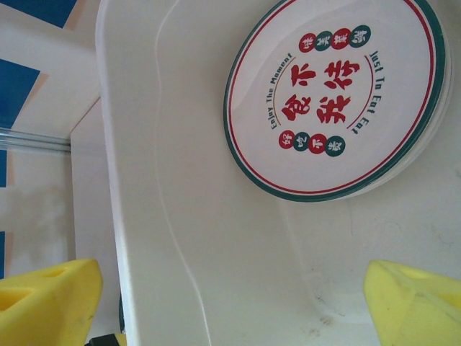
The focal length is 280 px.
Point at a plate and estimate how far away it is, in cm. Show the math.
Position in the image: (336, 83)
Edges: (225, 100), (444, 100)
Size in the image = 444 − 225 = 219 px
Physical size ≈ 17.9 cm
Depth = focal length × physical size ÷ size in the image = 280 × 17.9 ÷ 219 = 22.9 cm
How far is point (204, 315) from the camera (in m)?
0.187
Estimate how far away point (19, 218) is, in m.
0.675
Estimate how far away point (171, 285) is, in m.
0.181
